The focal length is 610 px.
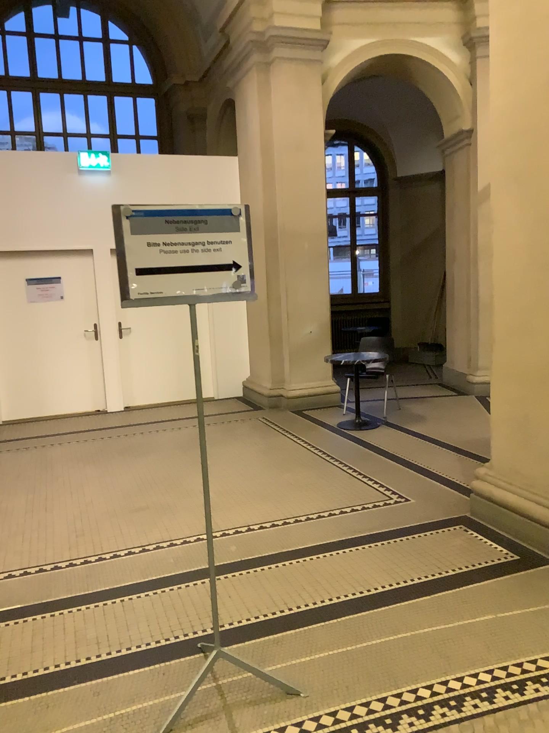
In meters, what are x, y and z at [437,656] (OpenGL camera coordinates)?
(0.63, -1.14, -2.33)

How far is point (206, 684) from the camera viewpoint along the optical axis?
2.22 m

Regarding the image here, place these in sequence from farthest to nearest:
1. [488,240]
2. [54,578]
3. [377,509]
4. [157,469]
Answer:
[157,469] > [377,509] > [488,240] > [54,578]

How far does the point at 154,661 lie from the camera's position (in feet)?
7.84

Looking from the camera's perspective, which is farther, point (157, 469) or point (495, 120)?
point (157, 469)

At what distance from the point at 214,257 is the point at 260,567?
5.85ft

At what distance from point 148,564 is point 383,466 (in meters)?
2.12

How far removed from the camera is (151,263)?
200 centimetres

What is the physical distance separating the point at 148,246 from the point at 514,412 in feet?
7.72

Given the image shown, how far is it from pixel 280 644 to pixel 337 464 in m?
2.50

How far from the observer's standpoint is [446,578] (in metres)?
2.93

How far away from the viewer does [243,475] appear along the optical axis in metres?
4.73

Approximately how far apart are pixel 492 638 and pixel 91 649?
1621mm

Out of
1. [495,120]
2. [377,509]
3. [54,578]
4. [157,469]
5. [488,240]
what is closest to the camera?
[54,578]

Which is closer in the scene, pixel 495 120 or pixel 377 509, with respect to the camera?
pixel 495 120

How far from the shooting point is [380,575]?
2994 millimetres

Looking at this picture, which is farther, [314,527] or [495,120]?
[314,527]

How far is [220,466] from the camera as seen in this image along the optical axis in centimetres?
494

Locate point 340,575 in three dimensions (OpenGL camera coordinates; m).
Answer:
(0.33, -1.08, -3.02)

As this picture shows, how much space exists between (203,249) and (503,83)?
215 cm

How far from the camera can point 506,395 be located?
3480mm

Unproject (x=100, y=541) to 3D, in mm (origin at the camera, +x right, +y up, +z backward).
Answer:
(-1011, -1065, -3543)

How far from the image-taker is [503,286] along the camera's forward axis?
342cm
